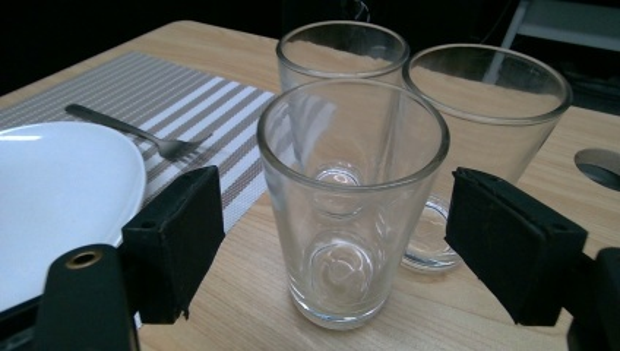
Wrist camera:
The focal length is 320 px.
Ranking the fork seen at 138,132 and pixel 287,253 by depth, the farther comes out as the fork seen at 138,132.
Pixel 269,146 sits 10.2 cm from the camera.
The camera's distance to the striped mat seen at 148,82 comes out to 35.5 cm.
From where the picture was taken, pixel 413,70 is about 13.7 cm away.
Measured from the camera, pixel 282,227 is 11.9 cm away.
